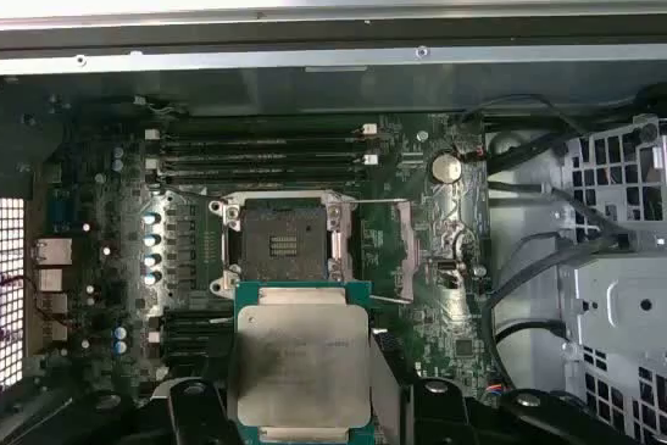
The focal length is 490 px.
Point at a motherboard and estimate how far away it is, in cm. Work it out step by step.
Pixel: (174, 210)
Edges: (37, 253), (487, 252)
Size in pixels = sqrt((487 - 37)^2 + (253 - 252)^2) = 450 px
Real size ≈ 29.9 cm
Distance = focal length * real size / size in pixels = 490 * 29.9 / 450 = 32.6 cm
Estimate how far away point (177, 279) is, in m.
0.331
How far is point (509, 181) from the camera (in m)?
0.353
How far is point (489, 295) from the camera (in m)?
0.329
